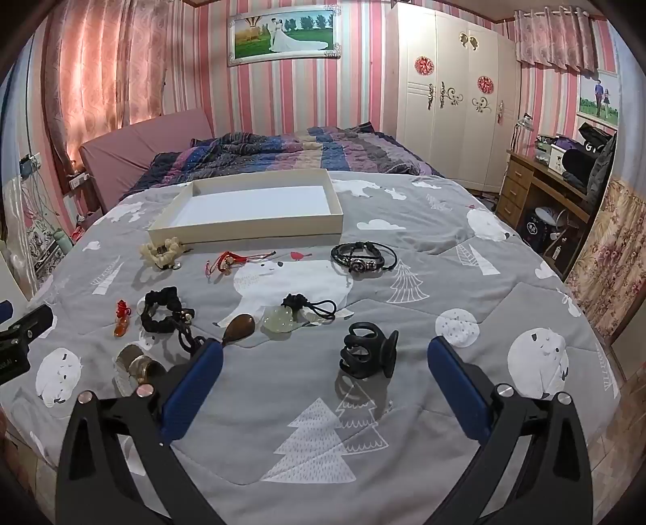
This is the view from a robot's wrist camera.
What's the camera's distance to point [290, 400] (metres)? approx. 0.183 m
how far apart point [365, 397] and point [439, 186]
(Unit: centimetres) approx. 56.3 cm
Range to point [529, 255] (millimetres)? approx. 339 mm
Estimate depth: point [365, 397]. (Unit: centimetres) approx. 18.6 cm
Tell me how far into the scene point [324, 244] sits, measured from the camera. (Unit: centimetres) approx. 36.1 cm
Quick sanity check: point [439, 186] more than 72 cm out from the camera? no
